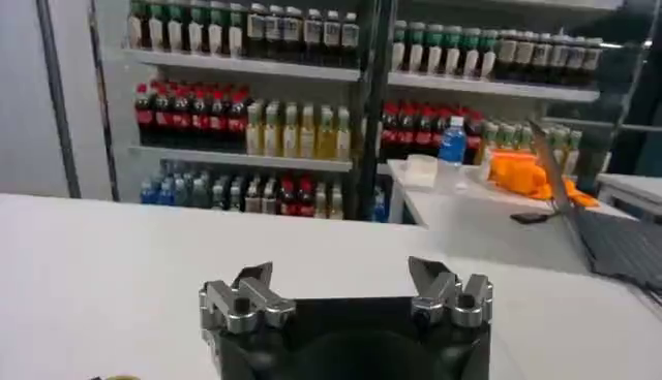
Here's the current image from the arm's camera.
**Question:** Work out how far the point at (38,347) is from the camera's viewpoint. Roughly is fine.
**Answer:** 13 inches

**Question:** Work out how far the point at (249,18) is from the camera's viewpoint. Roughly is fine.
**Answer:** 49 inches

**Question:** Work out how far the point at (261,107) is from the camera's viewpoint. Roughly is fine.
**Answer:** 54 inches

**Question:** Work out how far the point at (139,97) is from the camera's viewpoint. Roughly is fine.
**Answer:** 52 inches

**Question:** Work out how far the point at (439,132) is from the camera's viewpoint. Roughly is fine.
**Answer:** 55 inches

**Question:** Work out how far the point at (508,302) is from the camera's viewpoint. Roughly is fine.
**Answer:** 19 inches

